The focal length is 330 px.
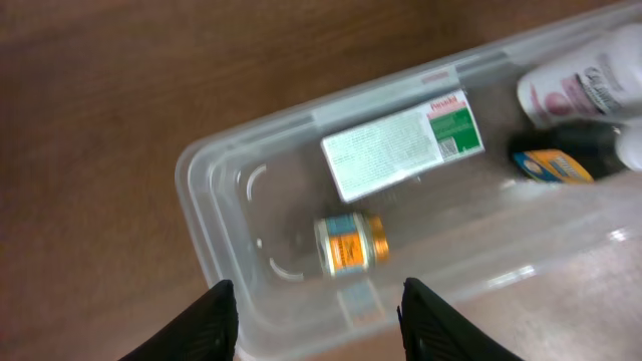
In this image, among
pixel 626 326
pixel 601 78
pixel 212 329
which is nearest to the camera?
pixel 212 329

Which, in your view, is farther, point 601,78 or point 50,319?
point 50,319

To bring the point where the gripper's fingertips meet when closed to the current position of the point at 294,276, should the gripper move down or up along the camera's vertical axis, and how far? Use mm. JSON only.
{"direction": "down", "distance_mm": 48}

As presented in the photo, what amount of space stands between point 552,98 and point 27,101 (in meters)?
0.428

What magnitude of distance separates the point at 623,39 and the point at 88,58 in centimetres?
38.9

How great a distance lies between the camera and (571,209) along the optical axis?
29.3 cm

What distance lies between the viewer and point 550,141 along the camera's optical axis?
237 millimetres

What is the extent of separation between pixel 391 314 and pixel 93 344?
255mm

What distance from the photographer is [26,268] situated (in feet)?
0.887

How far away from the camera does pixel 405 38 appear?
28.7cm

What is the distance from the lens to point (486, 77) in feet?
0.945

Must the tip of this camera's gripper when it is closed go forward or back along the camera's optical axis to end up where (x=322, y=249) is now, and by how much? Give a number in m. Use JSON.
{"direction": "forward", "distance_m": 0.149}

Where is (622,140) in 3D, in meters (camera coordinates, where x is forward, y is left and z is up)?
(0.194, -0.181, 0.024)

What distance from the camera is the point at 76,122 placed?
27.4cm

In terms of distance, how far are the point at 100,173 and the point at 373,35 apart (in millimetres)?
264

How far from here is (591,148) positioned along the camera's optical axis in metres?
0.211

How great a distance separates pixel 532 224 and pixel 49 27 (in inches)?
17.85

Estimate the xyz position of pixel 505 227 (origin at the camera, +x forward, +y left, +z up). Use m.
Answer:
(0.290, -0.165, -0.041)

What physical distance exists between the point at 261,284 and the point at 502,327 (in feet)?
0.715

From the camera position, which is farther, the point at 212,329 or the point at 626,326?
the point at 626,326

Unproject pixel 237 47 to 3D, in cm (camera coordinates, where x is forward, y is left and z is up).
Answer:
(28.0, 7.2, 11.5)

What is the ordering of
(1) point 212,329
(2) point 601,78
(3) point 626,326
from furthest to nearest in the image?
(3) point 626,326
(2) point 601,78
(1) point 212,329

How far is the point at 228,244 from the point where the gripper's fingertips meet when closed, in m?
0.123

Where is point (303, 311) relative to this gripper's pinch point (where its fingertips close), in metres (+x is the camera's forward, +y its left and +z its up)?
(0.186, 0.014, -0.079)

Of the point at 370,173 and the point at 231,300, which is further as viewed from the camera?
the point at 370,173

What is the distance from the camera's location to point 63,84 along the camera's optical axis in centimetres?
27.3

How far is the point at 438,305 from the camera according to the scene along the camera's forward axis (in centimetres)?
7.5
